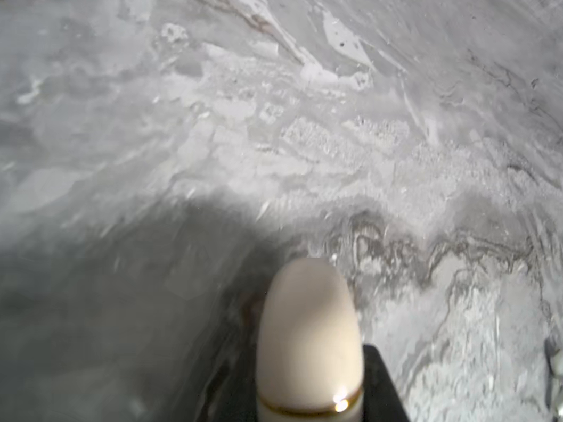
The spot at pixel (361, 358) appears at a camera distance of 7.8 centimeters.
Of the spot at pixel (67, 383) and the spot at pixel (283, 217), the one farther from the camera is the spot at pixel (283, 217).
The camera sees the spot at pixel (486, 352) at a depth of 16.9 centimeters.
